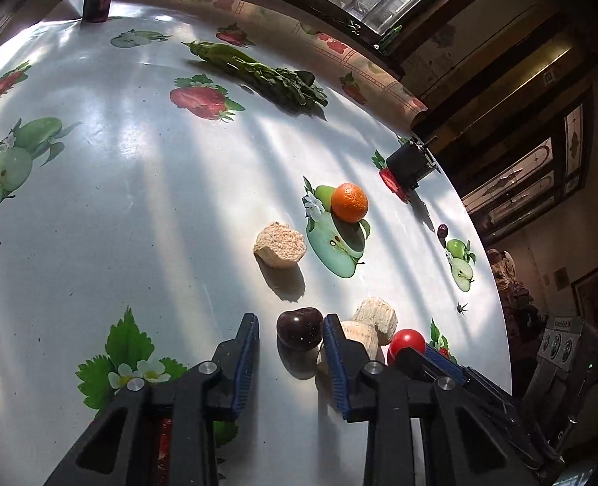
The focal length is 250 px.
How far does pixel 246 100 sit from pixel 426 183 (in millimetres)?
349

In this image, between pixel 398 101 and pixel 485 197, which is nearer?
pixel 398 101

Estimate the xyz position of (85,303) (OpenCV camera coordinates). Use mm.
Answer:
(-100, 27, 79)

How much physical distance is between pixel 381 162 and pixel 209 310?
311 mm

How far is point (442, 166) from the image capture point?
1157 millimetres

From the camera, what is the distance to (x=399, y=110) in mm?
503

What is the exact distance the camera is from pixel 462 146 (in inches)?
40.16

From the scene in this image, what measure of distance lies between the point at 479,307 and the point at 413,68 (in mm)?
1262

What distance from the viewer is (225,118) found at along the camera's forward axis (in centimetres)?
18.9

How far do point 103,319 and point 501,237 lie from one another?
14.083ft

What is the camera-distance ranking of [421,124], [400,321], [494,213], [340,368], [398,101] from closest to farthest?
[340,368], [400,321], [398,101], [421,124], [494,213]

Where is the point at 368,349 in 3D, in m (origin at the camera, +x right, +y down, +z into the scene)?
(0.039, 0.059, 0.123)

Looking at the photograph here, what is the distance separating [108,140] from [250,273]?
13.7 cm

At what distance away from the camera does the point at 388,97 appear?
18.73 inches

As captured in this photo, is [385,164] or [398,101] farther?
[398,101]

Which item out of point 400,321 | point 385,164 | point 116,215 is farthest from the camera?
point 385,164

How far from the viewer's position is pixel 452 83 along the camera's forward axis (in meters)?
0.94

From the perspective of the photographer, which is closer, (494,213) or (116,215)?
(116,215)

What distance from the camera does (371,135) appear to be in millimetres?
367

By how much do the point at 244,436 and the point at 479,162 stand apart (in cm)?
161.6

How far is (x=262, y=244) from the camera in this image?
138 millimetres

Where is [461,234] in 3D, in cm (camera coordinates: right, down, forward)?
(28.1, -1.8, 35.9)

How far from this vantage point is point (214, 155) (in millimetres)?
163
